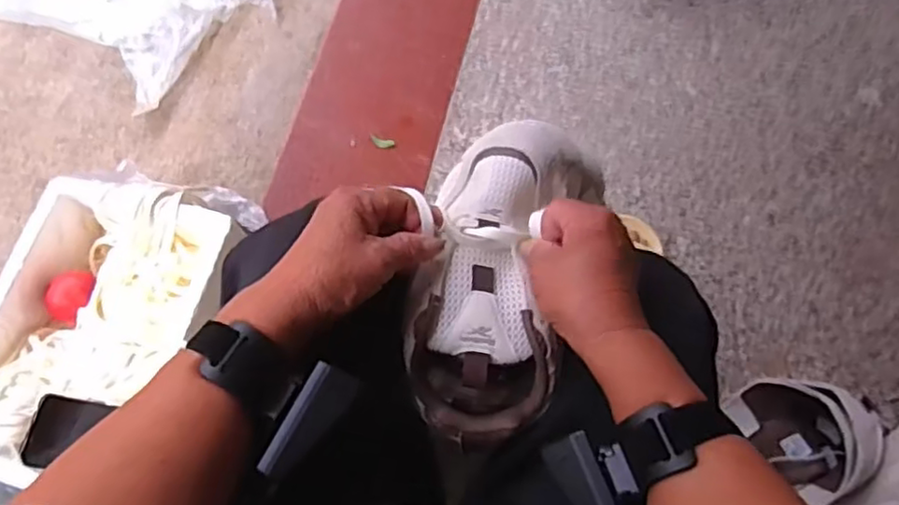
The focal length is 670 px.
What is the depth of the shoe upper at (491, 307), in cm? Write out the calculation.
Endpoints: (542, 122), (455, 443)
Real span ≈ 23.9 cm
Apparent span = √((542 − 455)² + (443 − 122)²) = 333 px
Distance = focal length × real span / apparent span = 670 × 23.9 / 333 = 48.1 cm
